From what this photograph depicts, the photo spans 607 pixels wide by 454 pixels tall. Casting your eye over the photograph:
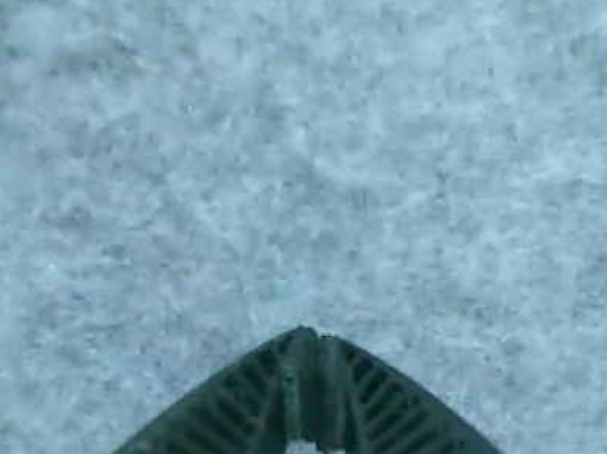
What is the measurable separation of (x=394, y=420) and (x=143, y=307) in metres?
0.06

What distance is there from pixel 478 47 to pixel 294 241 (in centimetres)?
5.1

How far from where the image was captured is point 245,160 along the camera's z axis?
13.5cm

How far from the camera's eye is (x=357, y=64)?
0.433 feet

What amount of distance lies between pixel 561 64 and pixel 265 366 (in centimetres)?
7.7

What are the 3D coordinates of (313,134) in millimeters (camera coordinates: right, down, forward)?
(2, -18, 134)

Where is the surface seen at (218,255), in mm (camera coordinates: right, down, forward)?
(-16, 6, 137)

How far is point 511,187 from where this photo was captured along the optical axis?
0.427 ft

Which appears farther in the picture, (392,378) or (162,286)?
(162,286)

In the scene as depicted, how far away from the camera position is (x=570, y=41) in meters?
0.13

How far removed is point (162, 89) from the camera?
136 mm

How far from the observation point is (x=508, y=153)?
13.0 cm

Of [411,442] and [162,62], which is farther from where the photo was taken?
[162,62]

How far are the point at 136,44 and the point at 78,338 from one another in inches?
2.27

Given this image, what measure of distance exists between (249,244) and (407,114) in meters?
0.04

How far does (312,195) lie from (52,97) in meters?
0.05

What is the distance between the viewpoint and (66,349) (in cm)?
14.1

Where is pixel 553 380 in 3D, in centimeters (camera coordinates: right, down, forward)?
(4.8, 3.0, 13.2)

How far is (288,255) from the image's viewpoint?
13.5 centimetres

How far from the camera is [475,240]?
0.431 ft
